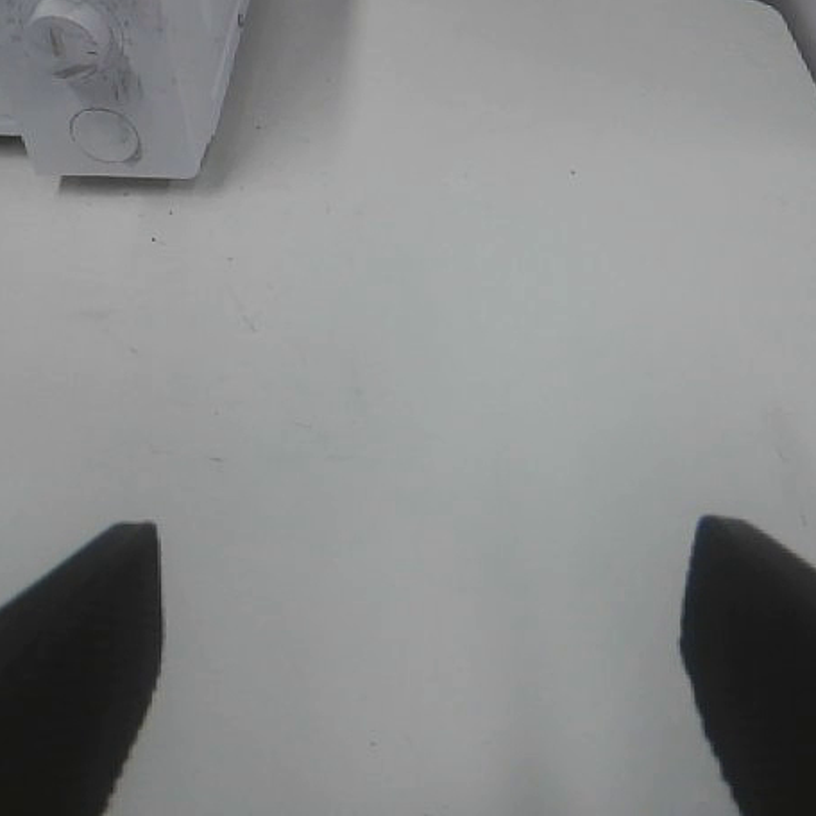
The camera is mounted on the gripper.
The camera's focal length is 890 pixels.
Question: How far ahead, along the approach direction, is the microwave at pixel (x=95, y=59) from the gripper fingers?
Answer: Something like 364 millimetres.

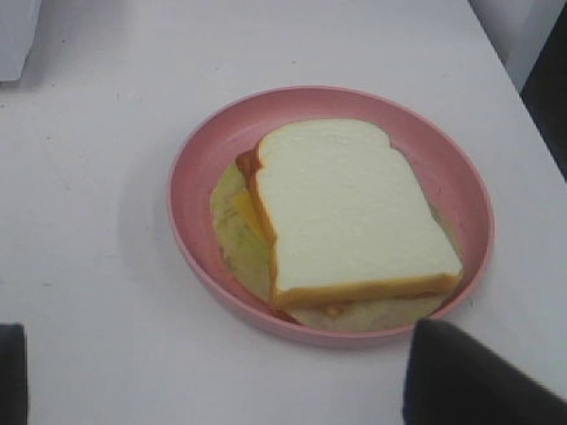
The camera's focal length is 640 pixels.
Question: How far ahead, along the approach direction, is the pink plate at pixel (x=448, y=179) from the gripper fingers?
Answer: Something like 322 millimetres.

